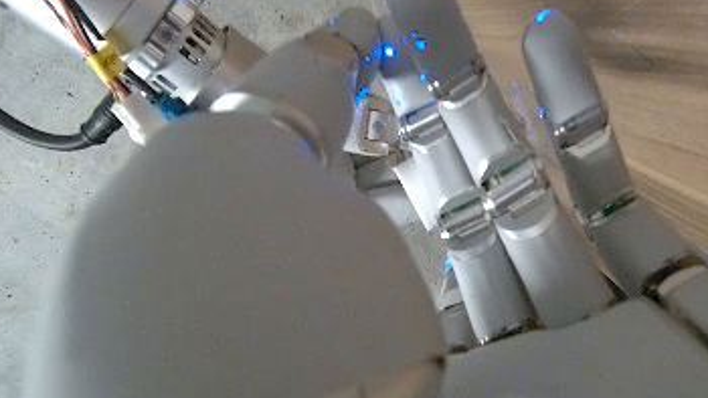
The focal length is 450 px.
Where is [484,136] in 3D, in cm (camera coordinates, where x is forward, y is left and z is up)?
(10.8, -3.3, 1.4)

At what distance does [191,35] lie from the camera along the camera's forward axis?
9.02 inches

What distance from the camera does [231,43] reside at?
0.801ft

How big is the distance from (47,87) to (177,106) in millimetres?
691

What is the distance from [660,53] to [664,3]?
0.120ft

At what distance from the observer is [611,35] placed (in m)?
0.288

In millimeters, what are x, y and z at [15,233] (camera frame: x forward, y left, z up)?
(878, 547, -57)

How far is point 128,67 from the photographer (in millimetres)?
224

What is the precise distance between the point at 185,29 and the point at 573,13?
0.856 feet

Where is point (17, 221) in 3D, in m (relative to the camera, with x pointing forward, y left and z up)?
(0.872, 0.540, -0.038)

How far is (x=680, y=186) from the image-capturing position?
0.316 m

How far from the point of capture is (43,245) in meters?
0.889

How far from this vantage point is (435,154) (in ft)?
0.398

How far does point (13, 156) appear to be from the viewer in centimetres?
84.1

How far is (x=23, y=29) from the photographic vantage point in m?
0.788

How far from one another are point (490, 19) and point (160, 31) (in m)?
0.369
